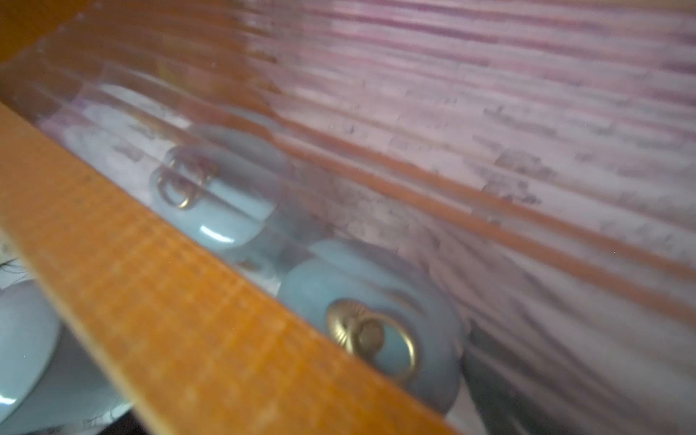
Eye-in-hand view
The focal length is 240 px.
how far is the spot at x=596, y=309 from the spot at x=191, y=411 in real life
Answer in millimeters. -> 229 mm or so.
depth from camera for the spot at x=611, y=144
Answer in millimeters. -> Maybe 211 mm.
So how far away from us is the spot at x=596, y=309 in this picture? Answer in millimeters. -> Depth: 161 mm.
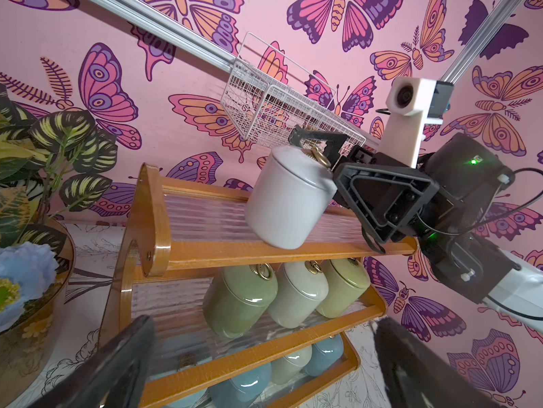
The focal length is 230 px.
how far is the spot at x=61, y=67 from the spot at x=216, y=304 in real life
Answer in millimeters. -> 409 mm or so.
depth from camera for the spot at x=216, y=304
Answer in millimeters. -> Maybe 267 mm.
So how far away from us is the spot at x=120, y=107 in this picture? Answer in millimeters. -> Depth: 409 mm.
